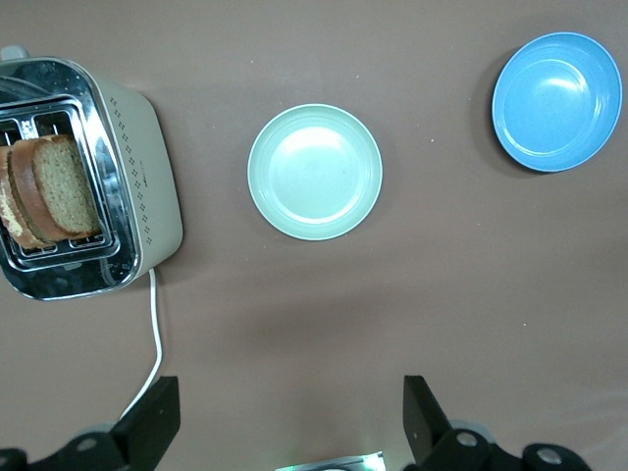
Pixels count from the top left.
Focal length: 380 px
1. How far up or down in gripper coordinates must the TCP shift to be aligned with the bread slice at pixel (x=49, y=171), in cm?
11.1cm up
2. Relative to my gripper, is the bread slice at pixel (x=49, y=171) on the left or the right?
Left
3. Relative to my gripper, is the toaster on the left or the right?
Left
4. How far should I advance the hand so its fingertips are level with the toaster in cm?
23.1cm
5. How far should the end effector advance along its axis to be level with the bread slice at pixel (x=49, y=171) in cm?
21.6cm
